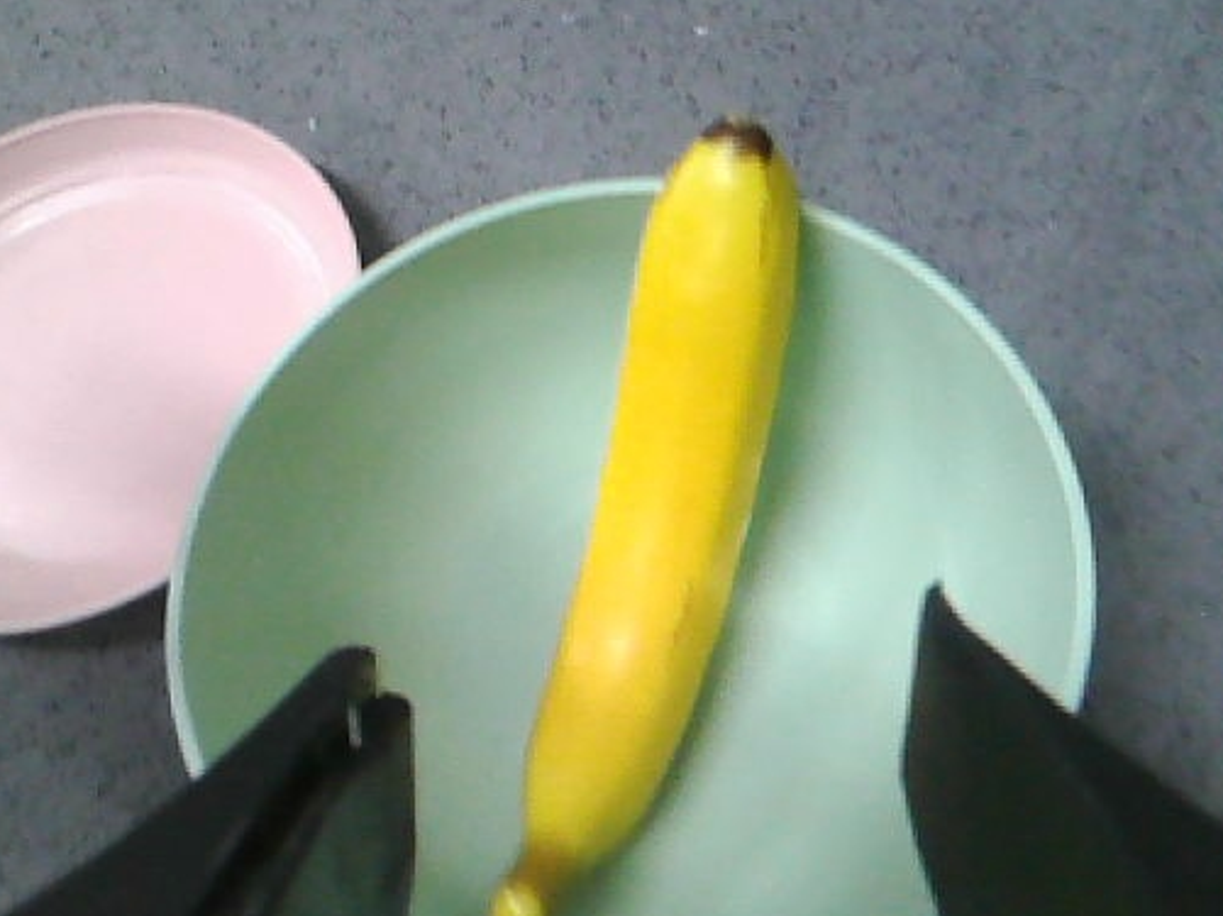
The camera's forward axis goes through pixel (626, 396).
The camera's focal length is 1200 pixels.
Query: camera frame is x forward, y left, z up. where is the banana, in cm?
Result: (26.9, -2.1, 3.3)
